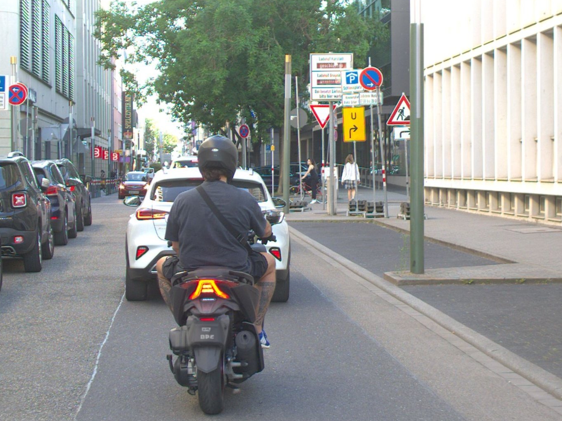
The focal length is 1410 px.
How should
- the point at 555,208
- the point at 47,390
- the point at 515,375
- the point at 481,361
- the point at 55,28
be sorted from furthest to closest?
the point at 55,28, the point at 555,208, the point at 481,361, the point at 515,375, the point at 47,390

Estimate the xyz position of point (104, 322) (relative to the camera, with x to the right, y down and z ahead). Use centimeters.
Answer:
(-170, 107, 1358)

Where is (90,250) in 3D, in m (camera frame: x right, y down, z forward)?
(-3.26, 0.69, 24.12)

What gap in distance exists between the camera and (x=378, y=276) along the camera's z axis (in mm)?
19230

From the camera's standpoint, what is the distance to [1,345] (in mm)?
11902

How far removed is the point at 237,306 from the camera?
27.8 feet

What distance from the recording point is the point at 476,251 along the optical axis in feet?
76.6

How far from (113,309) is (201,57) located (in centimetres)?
4043

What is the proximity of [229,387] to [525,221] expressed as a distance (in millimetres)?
22909

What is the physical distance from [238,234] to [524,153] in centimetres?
2317

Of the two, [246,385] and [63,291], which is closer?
[246,385]

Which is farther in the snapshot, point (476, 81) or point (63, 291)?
point (476, 81)

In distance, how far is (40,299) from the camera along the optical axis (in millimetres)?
15970

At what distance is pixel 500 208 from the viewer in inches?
1348

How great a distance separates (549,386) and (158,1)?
50546mm

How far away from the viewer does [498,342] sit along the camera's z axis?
40.5 feet

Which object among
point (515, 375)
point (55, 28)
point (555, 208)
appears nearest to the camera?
point (515, 375)

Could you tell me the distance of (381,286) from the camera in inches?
719

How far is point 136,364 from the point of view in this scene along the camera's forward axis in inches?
426

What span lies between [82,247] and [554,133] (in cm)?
986

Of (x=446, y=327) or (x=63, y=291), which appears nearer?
(x=446, y=327)

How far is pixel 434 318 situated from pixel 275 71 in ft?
143

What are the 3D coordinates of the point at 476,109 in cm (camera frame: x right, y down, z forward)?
(502, -259, 3632)
